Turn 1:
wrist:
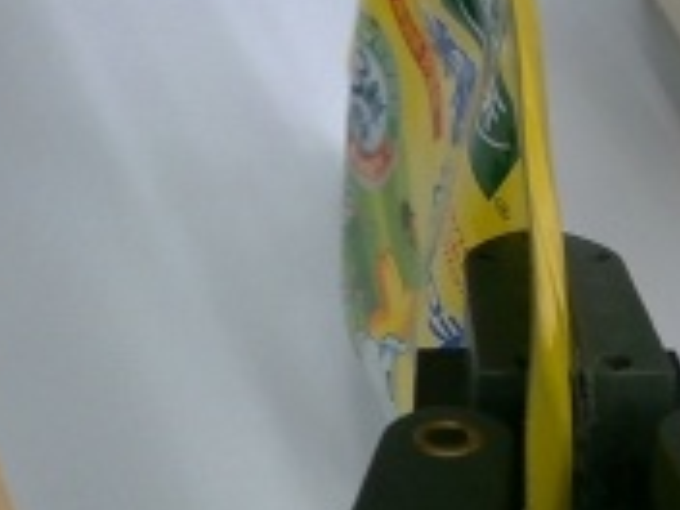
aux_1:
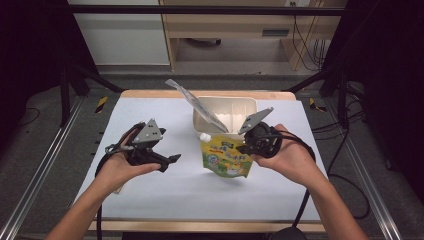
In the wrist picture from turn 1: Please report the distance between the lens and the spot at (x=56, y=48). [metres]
The camera is 0.323 m from the spot at (x=56, y=48).
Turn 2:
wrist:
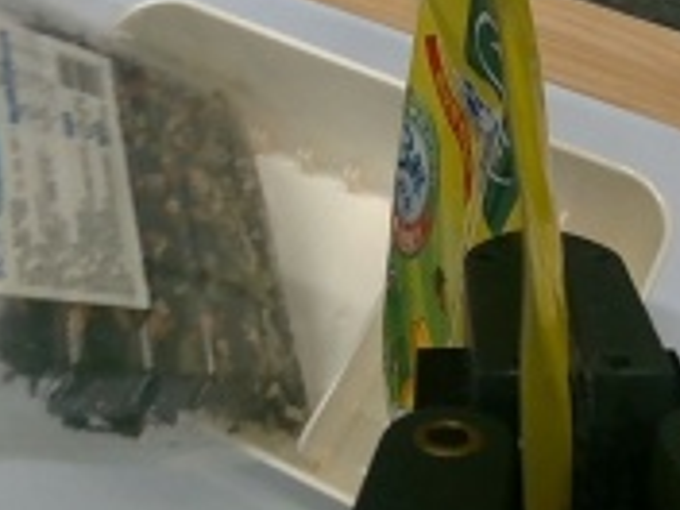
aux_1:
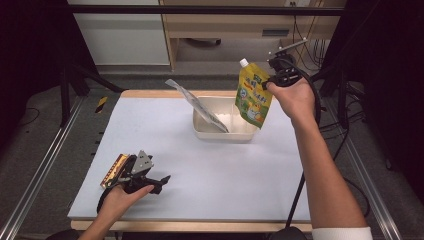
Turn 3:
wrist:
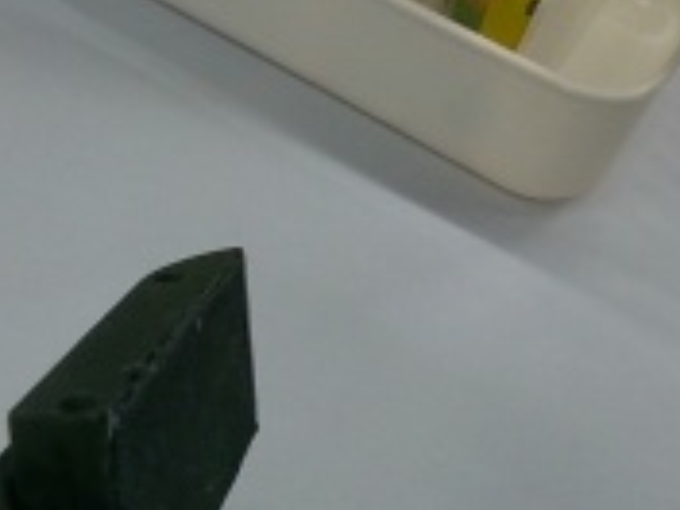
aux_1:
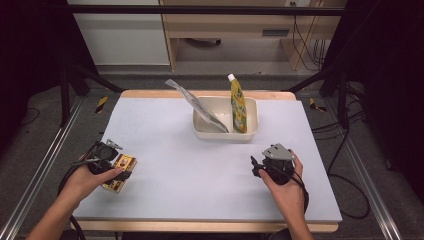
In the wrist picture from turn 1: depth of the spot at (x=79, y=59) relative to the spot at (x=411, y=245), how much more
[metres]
The spot at (x=79, y=59) sits 0.144 m further back.
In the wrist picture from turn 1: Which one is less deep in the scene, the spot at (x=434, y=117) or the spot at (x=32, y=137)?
Going with the spot at (x=434, y=117).
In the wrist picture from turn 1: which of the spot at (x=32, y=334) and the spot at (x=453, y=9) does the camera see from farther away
The spot at (x=32, y=334), it's more distant.
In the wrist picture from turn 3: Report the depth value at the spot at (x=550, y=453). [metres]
The spot at (x=550, y=453) sits about 0.187 m away.
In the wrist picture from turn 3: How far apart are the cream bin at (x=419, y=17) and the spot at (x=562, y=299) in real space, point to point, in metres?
Just about 0.080 m.
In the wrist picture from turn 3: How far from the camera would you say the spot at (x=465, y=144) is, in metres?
I'd estimate 0.223 m.
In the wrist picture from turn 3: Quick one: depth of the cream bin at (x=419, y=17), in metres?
Estimated at 0.199 m.
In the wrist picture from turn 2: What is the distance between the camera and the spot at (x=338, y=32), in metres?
0.442 m.
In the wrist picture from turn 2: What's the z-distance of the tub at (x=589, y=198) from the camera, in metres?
Depth: 0.303 m.
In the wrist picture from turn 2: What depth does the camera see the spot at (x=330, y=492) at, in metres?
Close to 0.301 m.
